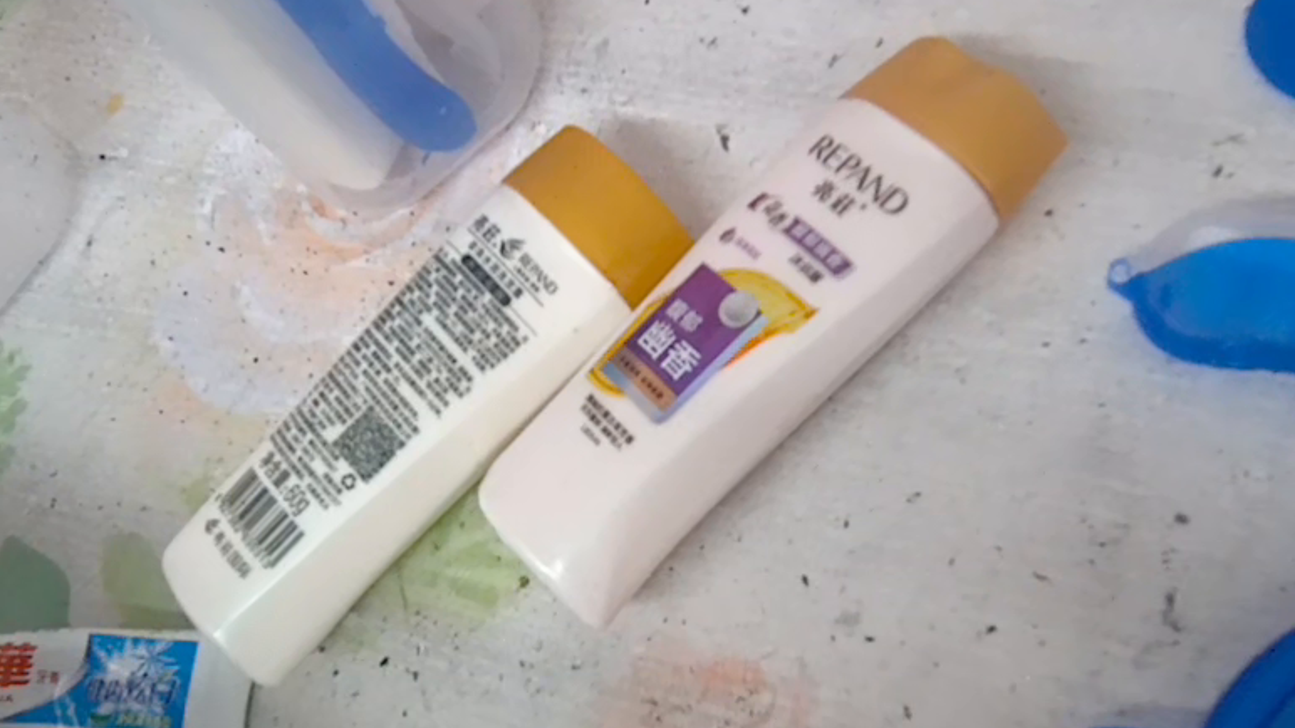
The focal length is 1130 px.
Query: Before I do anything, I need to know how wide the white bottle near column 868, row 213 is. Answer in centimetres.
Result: Just about 3.5 centimetres.
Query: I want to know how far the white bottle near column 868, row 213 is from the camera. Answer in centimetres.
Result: I'd estimate 20.1 centimetres.
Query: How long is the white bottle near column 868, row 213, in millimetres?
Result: I make the white bottle near column 868, row 213 about 118 millimetres.
